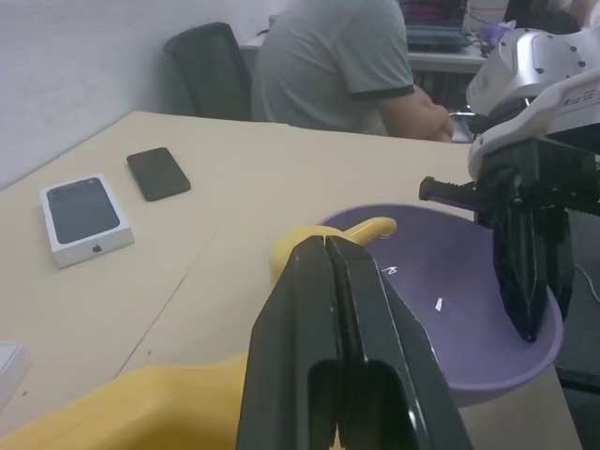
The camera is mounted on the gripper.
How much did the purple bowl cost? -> The photo doesn't show what the bowl cost, so I can't tell.
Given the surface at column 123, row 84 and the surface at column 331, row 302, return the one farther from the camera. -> surface at column 123, row 84
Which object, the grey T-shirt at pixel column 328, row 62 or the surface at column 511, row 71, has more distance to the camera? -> grey T-shirt at pixel column 328, row 62
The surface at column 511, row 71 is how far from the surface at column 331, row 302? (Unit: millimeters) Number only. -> 217
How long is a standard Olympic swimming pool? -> 50 metres
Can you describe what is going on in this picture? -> A robot gripper is in the foreground above a pale tabletop, with a yellow object just beyond it, while a second robot arm reaches to the edge of a purple bowl. A boxed device and a dark, flat rectangular item also lie on the table. In the background, someone is sitting near an empty dark chair.
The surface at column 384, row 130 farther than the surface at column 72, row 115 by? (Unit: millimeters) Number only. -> 206
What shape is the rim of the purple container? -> Round, like a bowl
